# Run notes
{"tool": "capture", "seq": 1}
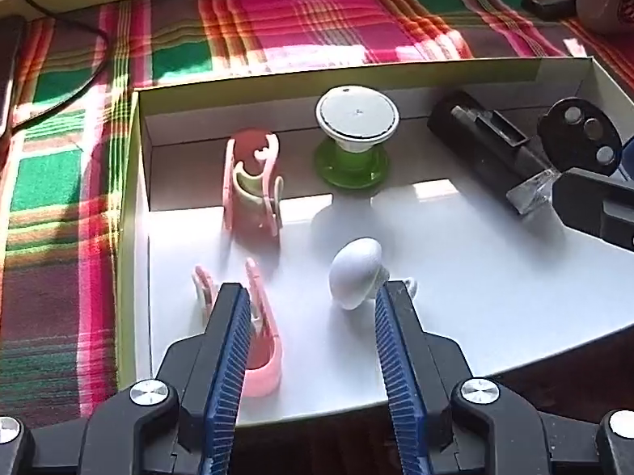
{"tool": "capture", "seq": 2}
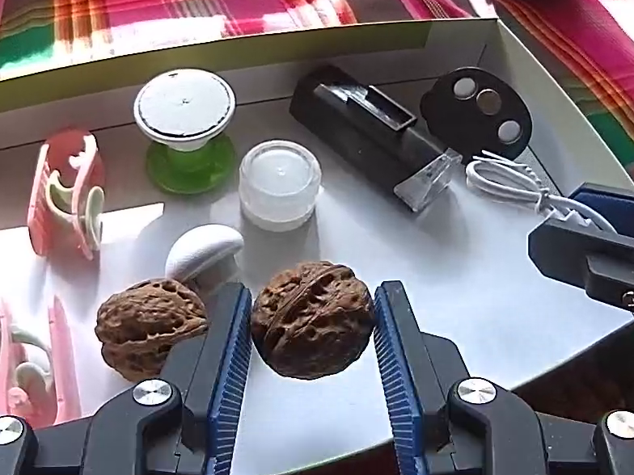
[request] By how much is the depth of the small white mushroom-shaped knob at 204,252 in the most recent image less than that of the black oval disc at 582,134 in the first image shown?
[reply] 8.2 centimetres.
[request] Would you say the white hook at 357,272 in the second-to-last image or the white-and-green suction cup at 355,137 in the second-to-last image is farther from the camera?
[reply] The white-and-green suction cup.
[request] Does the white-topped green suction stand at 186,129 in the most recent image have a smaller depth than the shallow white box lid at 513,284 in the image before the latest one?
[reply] Yes.
